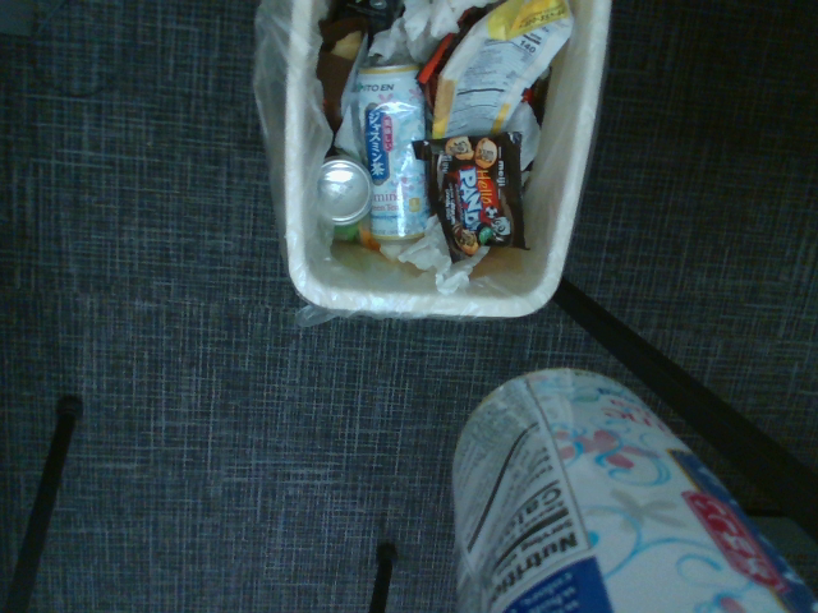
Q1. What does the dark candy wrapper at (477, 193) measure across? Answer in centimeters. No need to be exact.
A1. ~8 centimeters

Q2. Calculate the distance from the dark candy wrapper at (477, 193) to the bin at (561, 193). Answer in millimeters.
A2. ~72 millimeters

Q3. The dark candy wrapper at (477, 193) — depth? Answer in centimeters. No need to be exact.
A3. ~63 centimeters

